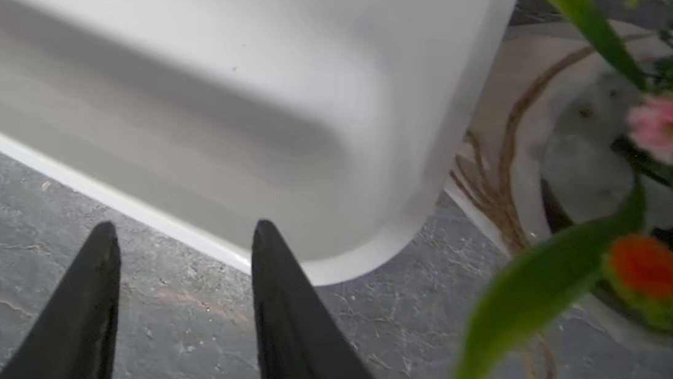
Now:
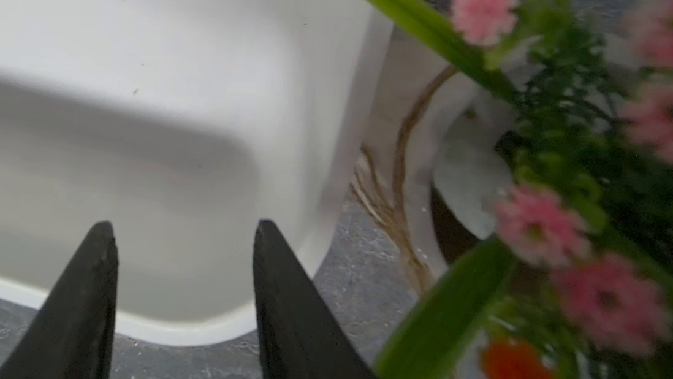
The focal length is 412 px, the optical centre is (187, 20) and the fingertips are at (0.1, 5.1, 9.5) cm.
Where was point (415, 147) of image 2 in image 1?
[528, 125]
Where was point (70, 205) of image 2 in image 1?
[174, 155]
